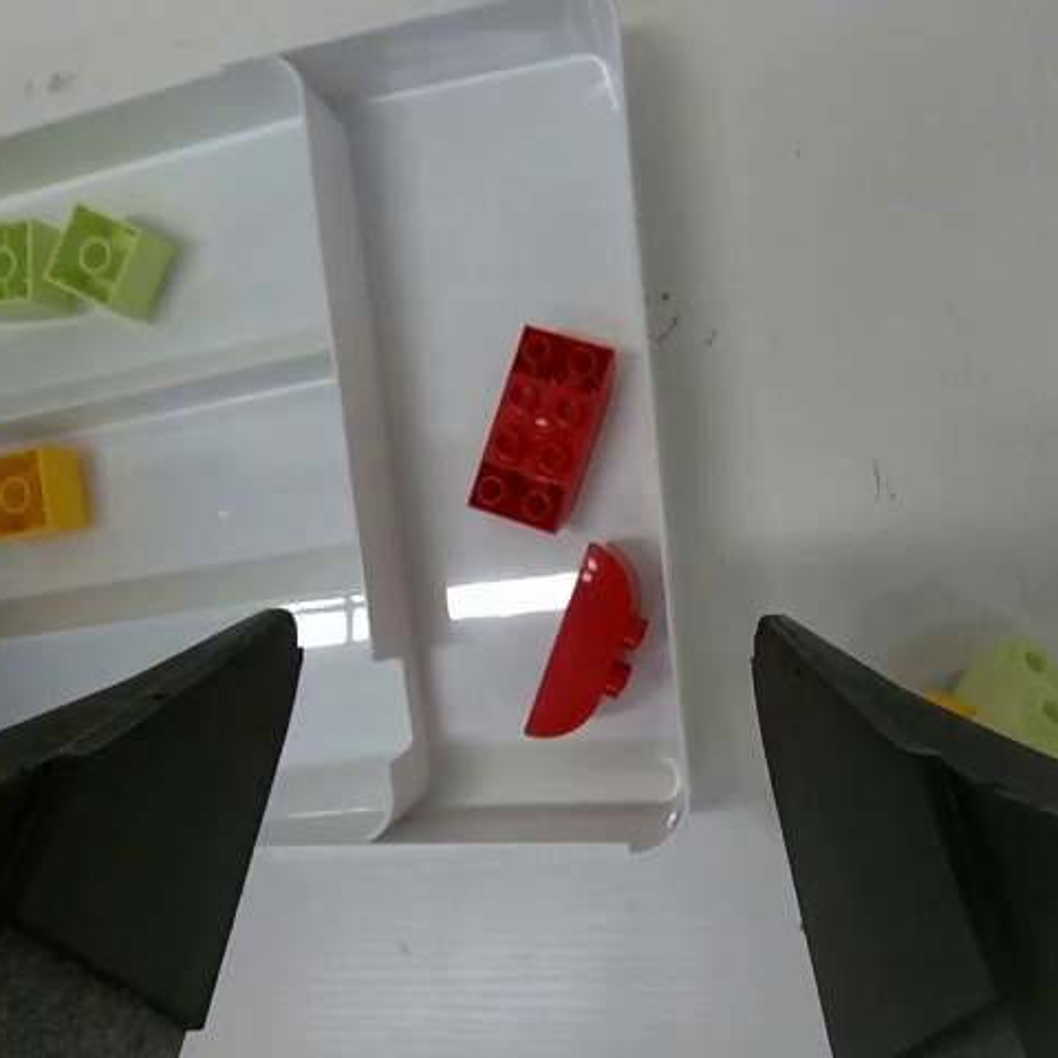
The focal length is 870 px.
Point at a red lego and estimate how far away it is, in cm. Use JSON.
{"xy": [563, 375], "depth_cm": 28.3}
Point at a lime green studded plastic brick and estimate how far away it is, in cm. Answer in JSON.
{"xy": [111, 263], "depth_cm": 31.5}
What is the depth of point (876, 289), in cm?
28.1
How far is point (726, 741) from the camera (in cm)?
28.7
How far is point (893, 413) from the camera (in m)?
0.279
